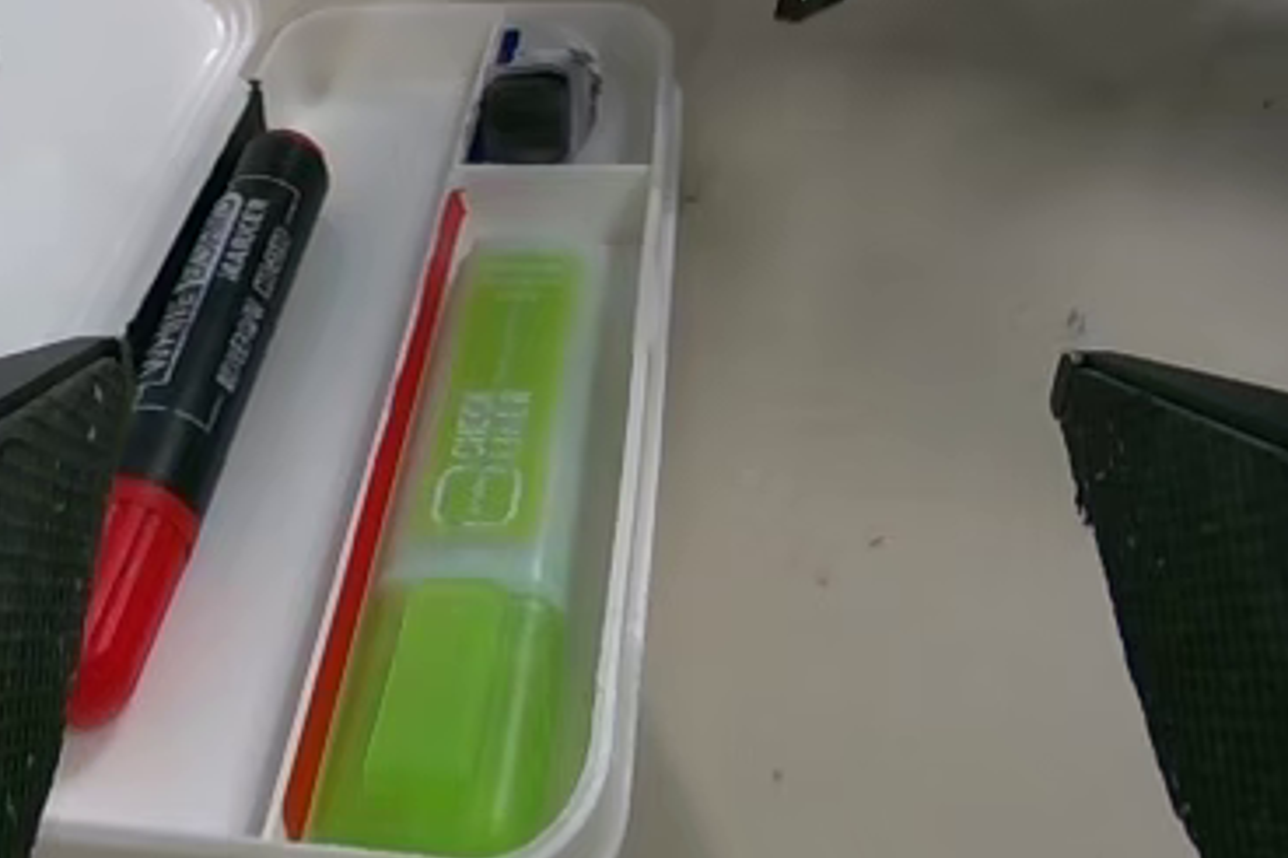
For the red marker located at 222,306 versus the highlighter located at 449,716, the deeper object is the red marker.
The breadth of the highlighter located at 449,716 is about 28 mm.
The distance from the highlighter located at 449,716 to the red marker located at 222,306 is 84 mm.
